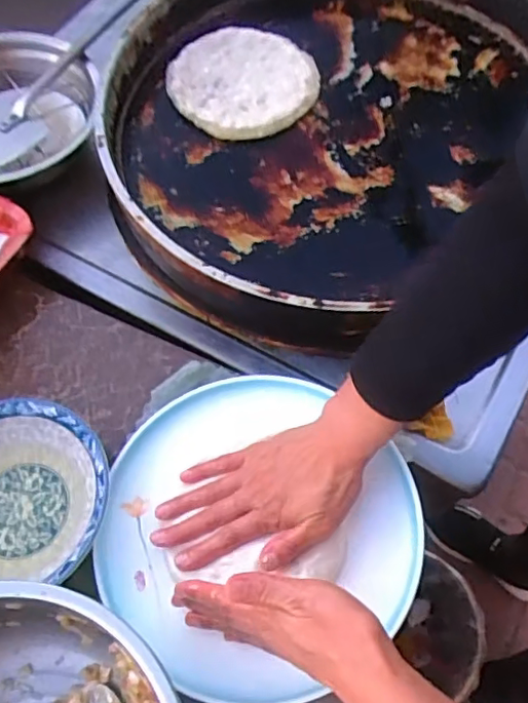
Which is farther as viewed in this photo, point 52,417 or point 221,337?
point 221,337

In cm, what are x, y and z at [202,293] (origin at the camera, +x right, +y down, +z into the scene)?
(-6.1, -5.8, 60.7)

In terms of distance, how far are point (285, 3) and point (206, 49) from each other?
0.15 meters

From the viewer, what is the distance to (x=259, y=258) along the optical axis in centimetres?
64.1

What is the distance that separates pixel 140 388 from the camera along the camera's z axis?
58.1 centimetres

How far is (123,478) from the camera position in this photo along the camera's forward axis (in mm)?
518

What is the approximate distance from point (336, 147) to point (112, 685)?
1.938 ft

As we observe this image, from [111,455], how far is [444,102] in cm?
57.6

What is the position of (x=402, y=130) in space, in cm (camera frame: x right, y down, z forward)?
(16.3, -26.0, 72.7)

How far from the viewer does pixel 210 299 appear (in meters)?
0.61

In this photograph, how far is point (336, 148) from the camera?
71.2cm

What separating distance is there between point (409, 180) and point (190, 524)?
1.480ft

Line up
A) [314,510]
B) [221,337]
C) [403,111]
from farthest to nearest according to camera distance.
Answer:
[403,111]
[221,337]
[314,510]

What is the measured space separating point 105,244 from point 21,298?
11.5 centimetres

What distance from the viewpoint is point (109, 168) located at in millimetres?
635

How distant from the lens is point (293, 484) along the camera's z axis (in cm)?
46.2

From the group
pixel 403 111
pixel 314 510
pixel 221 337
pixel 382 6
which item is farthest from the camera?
pixel 382 6

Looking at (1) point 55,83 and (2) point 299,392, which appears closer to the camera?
(2) point 299,392

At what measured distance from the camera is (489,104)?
2.459ft

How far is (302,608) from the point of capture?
35.9 cm

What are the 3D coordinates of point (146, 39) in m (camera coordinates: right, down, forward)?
(-0.147, -0.388, 0.771)

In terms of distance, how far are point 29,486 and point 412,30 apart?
0.73m
